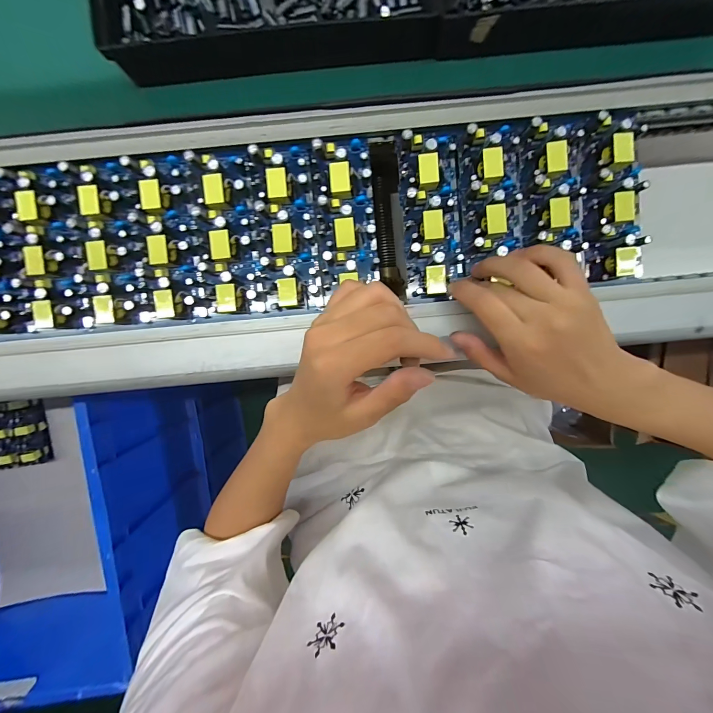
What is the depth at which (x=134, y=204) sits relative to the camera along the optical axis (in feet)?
0.843

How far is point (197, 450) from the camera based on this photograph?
2.412ft

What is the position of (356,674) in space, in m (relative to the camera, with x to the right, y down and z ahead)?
(0.000, 0.162, 0.166)

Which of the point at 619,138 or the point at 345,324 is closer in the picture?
the point at 345,324

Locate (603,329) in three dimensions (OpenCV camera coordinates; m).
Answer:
(0.161, -0.018, 0.212)

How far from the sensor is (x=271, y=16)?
0.233 metres

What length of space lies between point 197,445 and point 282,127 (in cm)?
68.2

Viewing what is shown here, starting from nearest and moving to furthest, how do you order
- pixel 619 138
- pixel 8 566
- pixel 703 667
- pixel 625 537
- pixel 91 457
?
pixel 703 667 → pixel 625 537 → pixel 619 138 → pixel 91 457 → pixel 8 566

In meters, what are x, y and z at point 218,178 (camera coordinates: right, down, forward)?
(-0.105, -0.136, 0.249)

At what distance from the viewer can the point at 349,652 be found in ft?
0.584

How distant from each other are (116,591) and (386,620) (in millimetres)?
490

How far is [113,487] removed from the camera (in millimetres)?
478

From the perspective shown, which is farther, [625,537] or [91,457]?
[91,457]

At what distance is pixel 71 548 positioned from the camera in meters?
0.750

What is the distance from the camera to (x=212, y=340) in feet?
0.873

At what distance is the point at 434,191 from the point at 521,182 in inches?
2.78

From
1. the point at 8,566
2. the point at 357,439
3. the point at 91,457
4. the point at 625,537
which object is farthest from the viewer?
the point at 8,566

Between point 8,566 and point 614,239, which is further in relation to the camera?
point 8,566

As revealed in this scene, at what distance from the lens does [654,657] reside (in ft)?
0.486

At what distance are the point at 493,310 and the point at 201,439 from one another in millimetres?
723

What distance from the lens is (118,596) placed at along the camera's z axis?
0.465 m

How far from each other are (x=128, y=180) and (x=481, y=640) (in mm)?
386

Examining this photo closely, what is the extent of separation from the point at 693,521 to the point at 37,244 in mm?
563
